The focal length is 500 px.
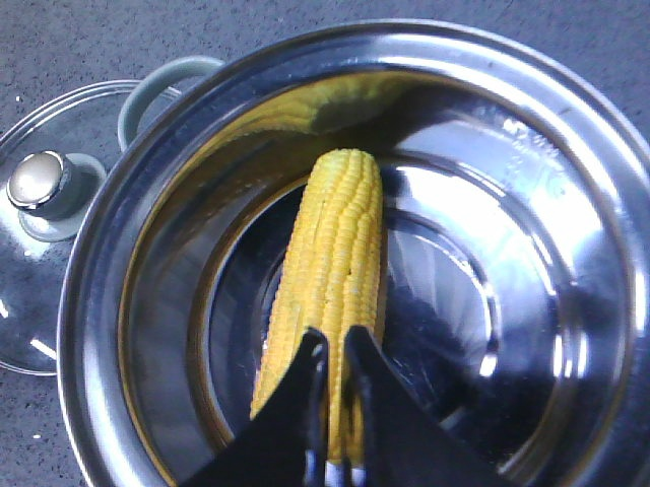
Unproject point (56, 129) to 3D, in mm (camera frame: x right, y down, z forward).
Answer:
(-233, -89, 428)

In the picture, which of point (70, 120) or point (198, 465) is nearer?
point (198, 465)

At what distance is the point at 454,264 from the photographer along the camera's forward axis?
269 millimetres

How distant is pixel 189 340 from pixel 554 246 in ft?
0.594

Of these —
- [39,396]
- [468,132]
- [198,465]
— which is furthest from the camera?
[39,396]

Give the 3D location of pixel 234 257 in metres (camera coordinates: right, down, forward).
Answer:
(-0.052, 0.013, 0.275)

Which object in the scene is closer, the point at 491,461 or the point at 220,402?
the point at 491,461

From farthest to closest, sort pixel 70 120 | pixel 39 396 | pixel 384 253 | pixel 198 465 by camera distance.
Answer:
1. pixel 70 120
2. pixel 39 396
3. pixel 384 253
4. pixel 198 465

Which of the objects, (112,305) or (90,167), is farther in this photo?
(90,167)

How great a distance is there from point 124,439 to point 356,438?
15.1cm

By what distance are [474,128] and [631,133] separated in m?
0.070

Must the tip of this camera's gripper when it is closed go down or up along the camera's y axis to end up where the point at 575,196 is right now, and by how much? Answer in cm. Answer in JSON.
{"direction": "up", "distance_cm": 4.7}

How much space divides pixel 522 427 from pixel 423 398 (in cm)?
4.9

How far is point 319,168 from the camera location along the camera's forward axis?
26.0 cm

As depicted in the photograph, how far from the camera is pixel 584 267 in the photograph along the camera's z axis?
20.9cm

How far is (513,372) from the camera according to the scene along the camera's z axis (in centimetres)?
23.6

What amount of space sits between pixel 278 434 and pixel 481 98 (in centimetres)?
19.2

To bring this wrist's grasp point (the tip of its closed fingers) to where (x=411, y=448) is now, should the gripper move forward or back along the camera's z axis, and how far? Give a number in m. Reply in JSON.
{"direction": "back", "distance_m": 0.047}

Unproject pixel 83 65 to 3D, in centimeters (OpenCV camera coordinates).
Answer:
(-22.1, -15.1, 45.2)

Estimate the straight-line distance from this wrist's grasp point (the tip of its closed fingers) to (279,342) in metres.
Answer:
0.109

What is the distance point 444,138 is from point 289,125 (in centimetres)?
7.9

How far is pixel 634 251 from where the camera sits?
18.1cm

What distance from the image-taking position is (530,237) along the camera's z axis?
0.239 metres

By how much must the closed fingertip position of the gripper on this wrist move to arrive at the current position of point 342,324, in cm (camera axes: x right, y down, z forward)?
(0.5, 0.7, 9.6)

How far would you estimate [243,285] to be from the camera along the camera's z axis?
276mm

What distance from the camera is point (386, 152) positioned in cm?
27.2

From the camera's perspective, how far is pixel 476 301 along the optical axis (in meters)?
0.259
